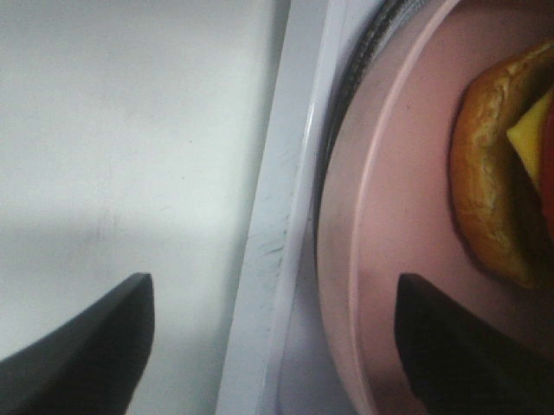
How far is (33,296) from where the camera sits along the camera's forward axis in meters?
0.156

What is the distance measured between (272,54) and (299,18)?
0.106 feet

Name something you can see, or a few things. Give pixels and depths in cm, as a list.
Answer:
- burger [501,177]: 16.5 cm
- pink plate [394,225]: 17.3 cm
- white sill [277,217]: 16.2 cm

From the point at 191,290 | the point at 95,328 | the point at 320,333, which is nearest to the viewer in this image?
the point at 95,328

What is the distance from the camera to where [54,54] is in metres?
0.153

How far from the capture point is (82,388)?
7.5 centimetres

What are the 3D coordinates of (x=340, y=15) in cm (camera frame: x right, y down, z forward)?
(2.3, -6.3, 15.6)

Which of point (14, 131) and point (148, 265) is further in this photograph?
point (148, 265)

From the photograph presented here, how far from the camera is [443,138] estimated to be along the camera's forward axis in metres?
0.179

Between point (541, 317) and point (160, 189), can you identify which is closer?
point (160, 189)

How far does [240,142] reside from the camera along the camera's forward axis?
0.195 meters

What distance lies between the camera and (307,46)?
0.531 feet

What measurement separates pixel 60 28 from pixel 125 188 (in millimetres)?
61

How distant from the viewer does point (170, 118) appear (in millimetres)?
177

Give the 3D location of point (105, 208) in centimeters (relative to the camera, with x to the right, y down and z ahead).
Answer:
(-6.6, 0.7, 16.6)

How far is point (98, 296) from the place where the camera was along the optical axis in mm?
168

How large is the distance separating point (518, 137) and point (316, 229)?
0.250 feet

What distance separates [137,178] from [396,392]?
13.1cm
